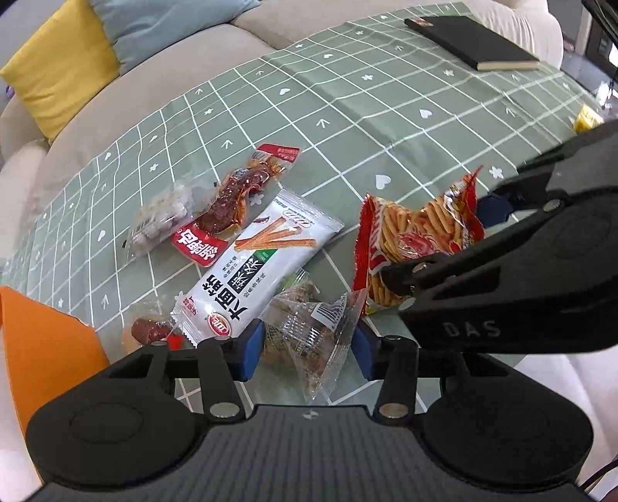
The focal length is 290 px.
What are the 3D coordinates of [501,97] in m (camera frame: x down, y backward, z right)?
(-0.186, -0.241, 0.222)

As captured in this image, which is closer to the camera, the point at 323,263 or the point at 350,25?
the point at 323,263

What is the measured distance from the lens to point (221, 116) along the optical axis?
32.4cm

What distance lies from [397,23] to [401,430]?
1.884 ft

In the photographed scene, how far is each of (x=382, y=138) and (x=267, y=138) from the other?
11.8cm

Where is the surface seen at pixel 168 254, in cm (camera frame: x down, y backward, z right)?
(-0.3, -24.1, -13.0)

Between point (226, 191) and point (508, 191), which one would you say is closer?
point (508, 191)

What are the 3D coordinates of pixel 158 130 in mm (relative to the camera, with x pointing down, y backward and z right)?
(-191, -358, -227)

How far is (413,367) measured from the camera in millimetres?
79

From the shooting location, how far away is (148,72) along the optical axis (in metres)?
0.491

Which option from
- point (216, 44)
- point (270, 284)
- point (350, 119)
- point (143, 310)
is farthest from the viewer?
point (216, 44)

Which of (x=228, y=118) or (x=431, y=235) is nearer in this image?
(x=431, y=235)

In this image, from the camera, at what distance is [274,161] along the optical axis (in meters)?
0.247

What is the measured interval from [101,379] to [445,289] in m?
0.106

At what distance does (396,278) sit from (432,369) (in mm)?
55

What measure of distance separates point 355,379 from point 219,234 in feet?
0.494

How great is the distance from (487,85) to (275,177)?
0.282 metres

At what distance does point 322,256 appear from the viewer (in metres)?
0.205

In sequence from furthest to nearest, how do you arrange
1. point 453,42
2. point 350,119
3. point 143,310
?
point 453,42, point 350,119, point 143,310

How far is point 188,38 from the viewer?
547 mm

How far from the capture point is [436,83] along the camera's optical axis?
269 mm

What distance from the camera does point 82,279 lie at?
0.261m

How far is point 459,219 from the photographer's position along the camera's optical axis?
134 millimetres
